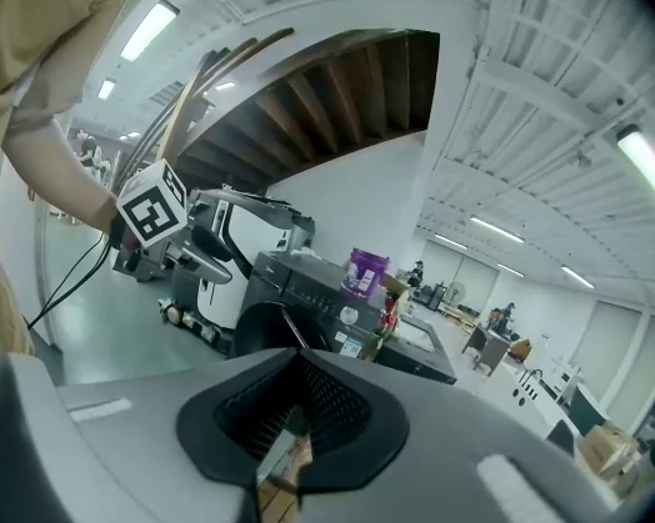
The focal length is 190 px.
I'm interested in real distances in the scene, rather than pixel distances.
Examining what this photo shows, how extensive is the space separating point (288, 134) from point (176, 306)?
5.655 feet

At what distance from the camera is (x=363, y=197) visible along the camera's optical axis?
2013mm

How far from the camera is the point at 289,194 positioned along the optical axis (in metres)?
2.26

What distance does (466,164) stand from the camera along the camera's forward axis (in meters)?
2.12

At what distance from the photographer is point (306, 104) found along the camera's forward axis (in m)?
1.19

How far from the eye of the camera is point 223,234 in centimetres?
100.4

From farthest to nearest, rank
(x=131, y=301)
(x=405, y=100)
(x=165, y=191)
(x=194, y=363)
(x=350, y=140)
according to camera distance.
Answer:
(x=350, y=140) → (x=405, y=100) → (x=131, y=301) → (x=194, y=363) → (x=165, y=191)

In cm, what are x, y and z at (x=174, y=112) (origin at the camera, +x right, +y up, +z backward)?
(-128.6, 131.2, -104.8)

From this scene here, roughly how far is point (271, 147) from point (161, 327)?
186.0 cm

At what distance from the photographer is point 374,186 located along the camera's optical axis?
6.463 ft

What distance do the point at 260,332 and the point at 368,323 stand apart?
488 millimetres

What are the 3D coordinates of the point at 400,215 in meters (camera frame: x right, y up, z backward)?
(0.780, 0.484, -1.942)

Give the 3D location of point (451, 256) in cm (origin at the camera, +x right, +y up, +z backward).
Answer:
(403.7, 14.7, -568.3)

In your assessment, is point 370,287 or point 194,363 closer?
point 370,287

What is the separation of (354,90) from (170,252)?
1762mm

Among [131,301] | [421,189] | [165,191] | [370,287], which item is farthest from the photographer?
[421,189]

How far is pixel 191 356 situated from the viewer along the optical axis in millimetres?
971

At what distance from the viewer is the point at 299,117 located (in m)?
1.42

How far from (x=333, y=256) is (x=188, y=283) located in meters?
1.49

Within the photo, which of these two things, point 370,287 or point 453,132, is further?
point 453,132

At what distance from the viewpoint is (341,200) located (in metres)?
2.08

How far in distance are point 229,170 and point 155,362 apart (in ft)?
6.24
